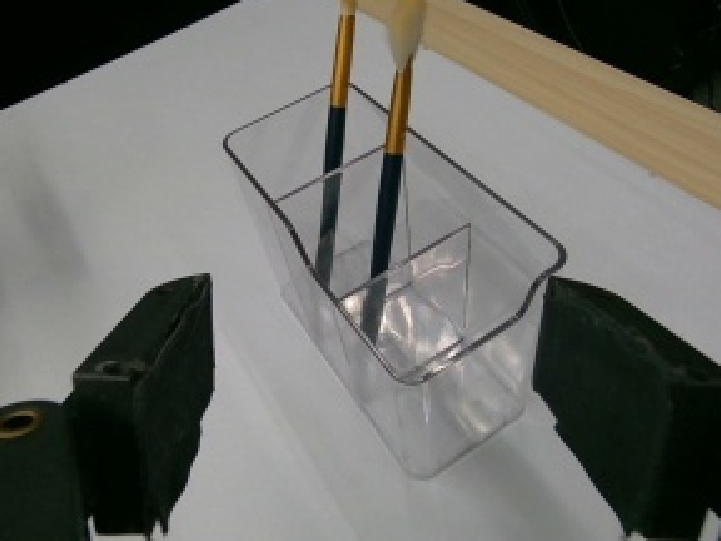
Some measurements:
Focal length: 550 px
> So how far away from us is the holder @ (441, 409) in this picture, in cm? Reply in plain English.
The distance from the camera to the holder @ (441, 409) is 18.0 cm.
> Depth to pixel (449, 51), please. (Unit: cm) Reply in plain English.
The camera is separated from pixel (449, 51) by 46.9 cm.
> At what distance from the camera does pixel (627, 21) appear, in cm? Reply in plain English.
In camera coordinates, pixel (627, 21) has a depth of 132.9 cm.
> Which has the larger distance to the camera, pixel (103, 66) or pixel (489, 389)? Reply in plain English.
Of pixel (103, 66) and pixel (489, 389), the more remote from the camera is pixel (103, 66).
